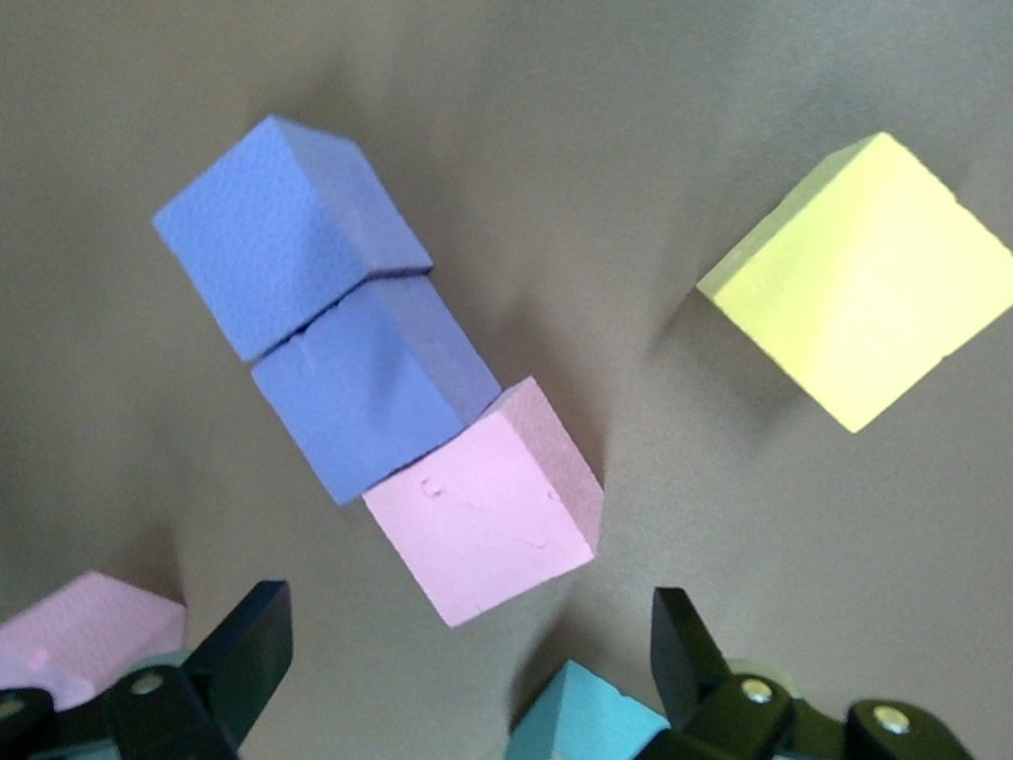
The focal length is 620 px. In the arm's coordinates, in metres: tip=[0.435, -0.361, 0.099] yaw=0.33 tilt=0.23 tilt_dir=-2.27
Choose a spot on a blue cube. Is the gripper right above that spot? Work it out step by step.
Blue cube: at (290, 220)
Where the gripper would land: (510, 537)
Offset right in the picture ≈ -0.070 m
Offset up in the picture ≈ 0.107 m
Picture right, in the arm's axes = (cos(yaw), sin(yaw)) = (cos(0.33), sin(0.33)) = (0.946, 0.324)
Picture up, in the arm's axes = (-sin(yaw), cos(yaw)) = (-0.324, 0.946)
Move = offset right × picture right + offset up × picture up = -0.070 × (0.946, 0.324) + 0.107 × (-0.324, 0.946) = (-0.101, 0.079) m
Target = tip + move = (0.435, -0.361) + (-0.101, 0.079) = (0.334, -0.282) m
Length of the move = √((-0.101)² + 0.079²) = 0.128 m
Lined up (within 0.02 m)? 0.128 ≥ 0.02, so no
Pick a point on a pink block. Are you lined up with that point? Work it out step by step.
Pink block: at (491, 515)
Where the gripper would land: (510, 537)
Offset right in the picture ≈ -0.006 m
Offset up in the picture ≈ 0.007 m
Picture right, in the arm's axes = (cos(yaw), sin(yaw)) = (cos(0.33), sin(0.33)) = (0.946, 0.324)
Picture up, in the arm's axes = (-sin(yaw), cos(yaw)) = (-0.324, 0.946)
Move = offset right × picture right + offset up × picture up = -0.006 × (0.946, 0.324) + 0.007 × (-0.324, 0.946) = (-0.008, 0.005) m
Target = tip + move = (0.435, -0.361) + (-0.008, 0.005) = (0.427, -0.356) m
Length of the move = √((-0.008)² + 0.005²) = 0.009 m
Lined up (within 0.02 m)? 0.009 < 0.02, so yes
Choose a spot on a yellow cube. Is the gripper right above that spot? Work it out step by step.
Yellow cube: at (871, 276)
Where the gripper would land: (510, 537)
Offset right in the picture ≈ 0.106 m
Offset up in the picture ≈ 0.087 m
Picture right, in the arm's axes = (cos(yaw), sin(yaw)) = (cos(0.33), sin(0.33)) = (0.946, 0.324)
Picture up, in the arm's axes = (-sin(yaw), cos(yaw)) = (-0.324, 0.946)
Move = offset right × picture right + offset up × picture up = 0.106 × (0.946, 0.324) + 0.087 × (-0.324, 0.946) = (0.072, 0.117) m
Target = tip + move = (0.435, -0.361) + (0.072, 0.117) = (0.507, -0.244) m
Length of the move = √(0.072² + 0.117²) = 0.137 m
Lined up (within 0.02 m)? 0.137 ≥ 0.02, so no
